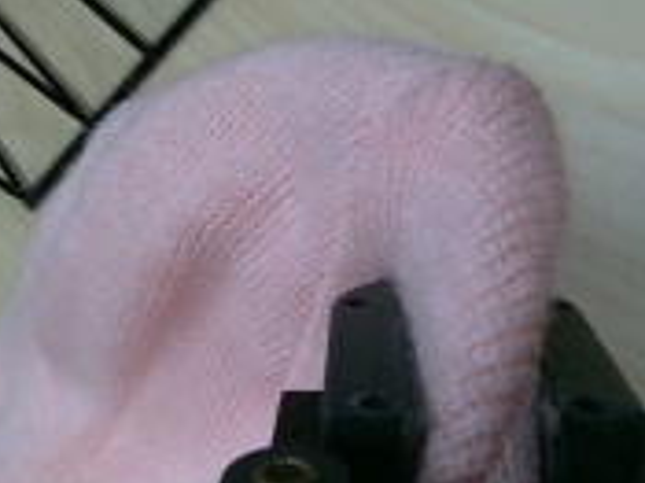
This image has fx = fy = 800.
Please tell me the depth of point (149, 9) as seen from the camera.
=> 28.3 centimeters
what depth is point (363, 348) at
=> 8.8 centimeters
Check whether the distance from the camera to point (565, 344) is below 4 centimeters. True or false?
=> false
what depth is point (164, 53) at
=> 26.8 centimeters
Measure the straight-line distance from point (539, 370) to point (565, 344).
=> 0.7 centimeters
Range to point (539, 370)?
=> 8.5 centimeters
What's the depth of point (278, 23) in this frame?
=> 24.7 centimeters
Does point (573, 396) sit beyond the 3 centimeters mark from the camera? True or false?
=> true
